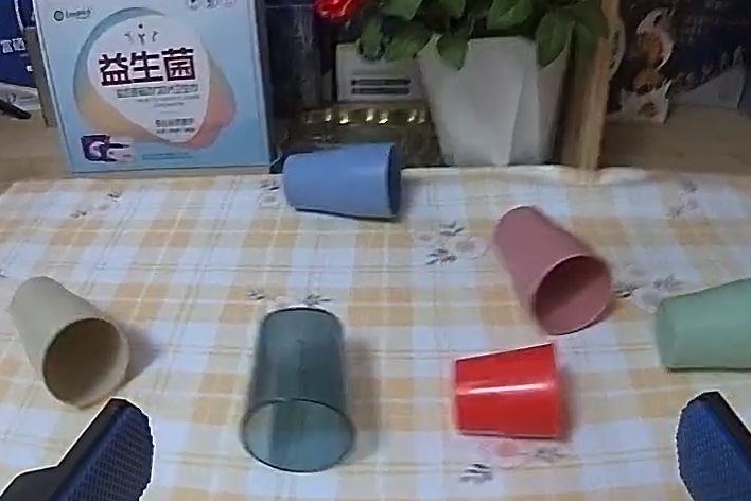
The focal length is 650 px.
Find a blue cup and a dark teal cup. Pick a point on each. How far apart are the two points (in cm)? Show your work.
Blue cup: pixel (339, 178), depth ≈ 59.4 cm
Dark teal cup: pixel (299, 389), depth ≈ 35.9 cm
Offset in the image plane ≈ 13.1 cm
Depth offset = 59.4 - 35.9 = 23.5 cm
Distance = √(offset in the image plane² + depth offset²) = √(13.1² + 23.5²) = 26.9 cm
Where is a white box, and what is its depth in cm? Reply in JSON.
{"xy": [156, 81], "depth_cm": 70.1}
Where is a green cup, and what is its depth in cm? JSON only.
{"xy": [730, 322], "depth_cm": 42.3}
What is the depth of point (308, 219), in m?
0.62
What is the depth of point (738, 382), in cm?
44.0
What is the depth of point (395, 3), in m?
0.52
